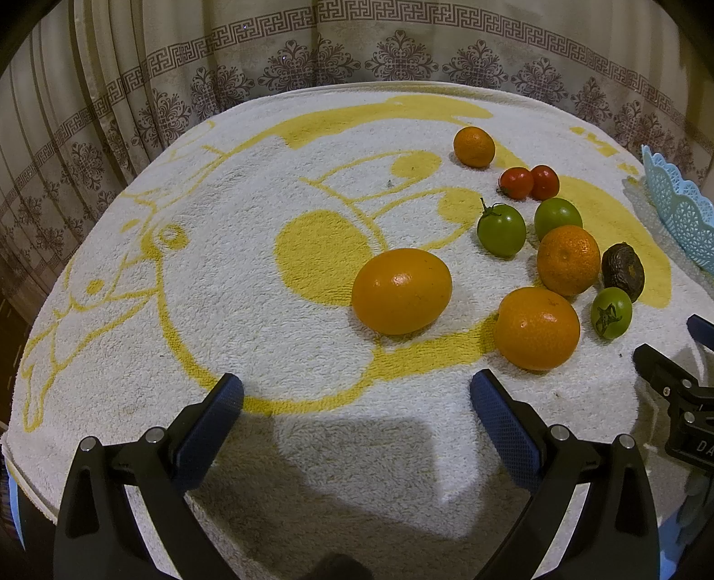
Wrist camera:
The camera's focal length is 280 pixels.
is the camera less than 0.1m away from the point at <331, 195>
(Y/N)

N

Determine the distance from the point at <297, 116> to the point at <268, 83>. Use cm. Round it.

26

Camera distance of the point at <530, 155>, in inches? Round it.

9

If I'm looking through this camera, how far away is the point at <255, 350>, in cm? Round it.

12

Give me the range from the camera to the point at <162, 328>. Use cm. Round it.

13

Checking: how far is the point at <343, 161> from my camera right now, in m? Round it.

0.22

